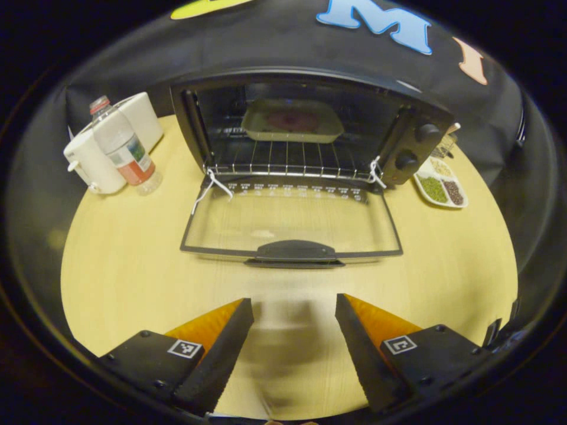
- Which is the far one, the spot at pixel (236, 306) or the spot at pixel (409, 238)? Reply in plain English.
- Between the spot at pixel (409, 238) and the spot at pixel (236, 306), the one that lies farther from the camera is the spot at pixel (409, 238).
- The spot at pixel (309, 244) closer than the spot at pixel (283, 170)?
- yes
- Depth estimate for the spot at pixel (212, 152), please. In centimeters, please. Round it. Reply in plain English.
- Looking through the camera, the spot at pixel (212, 152) is about 25 cm away.
